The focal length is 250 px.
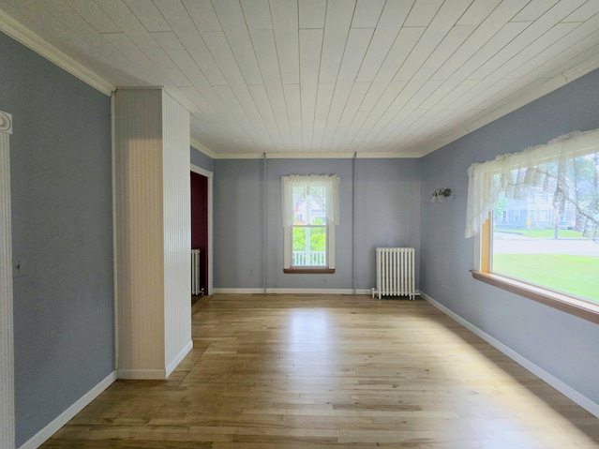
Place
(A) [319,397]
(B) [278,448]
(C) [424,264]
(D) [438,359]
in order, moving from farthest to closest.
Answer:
(C) [424,264]
(D) [438,359]
(A) [319,397]
(B) [278,448]

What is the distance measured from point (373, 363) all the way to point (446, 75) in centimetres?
260

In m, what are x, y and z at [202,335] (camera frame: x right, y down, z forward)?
(-1.19, 1.35, 3.09)

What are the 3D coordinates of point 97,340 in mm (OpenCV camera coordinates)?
(-1630, 939, 2042)

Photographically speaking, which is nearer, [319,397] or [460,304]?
[319,397]

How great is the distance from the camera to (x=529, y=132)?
7.64 ft

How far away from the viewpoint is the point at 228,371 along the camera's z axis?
2.36 metres

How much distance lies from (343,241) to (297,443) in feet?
11.1

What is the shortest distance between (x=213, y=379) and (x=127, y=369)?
0.77 metres

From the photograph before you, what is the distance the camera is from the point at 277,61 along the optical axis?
177 cm

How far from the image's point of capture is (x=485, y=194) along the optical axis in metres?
2.85

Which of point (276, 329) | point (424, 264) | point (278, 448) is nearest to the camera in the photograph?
point (278, 448)

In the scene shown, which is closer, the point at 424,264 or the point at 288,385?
the point at 288,385

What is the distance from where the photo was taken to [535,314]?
227 cm

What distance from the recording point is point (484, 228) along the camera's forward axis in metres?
3.03

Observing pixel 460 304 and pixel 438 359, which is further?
pixel 460 304

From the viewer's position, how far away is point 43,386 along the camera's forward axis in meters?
1.60

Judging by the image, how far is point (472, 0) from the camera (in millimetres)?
1290

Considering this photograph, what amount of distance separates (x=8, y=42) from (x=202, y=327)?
120 inches

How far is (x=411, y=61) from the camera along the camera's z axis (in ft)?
5.85

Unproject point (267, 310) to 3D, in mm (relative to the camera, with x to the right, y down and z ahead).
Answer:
(-489, 1319, 3874)

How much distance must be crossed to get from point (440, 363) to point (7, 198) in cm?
352

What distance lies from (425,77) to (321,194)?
108 inches
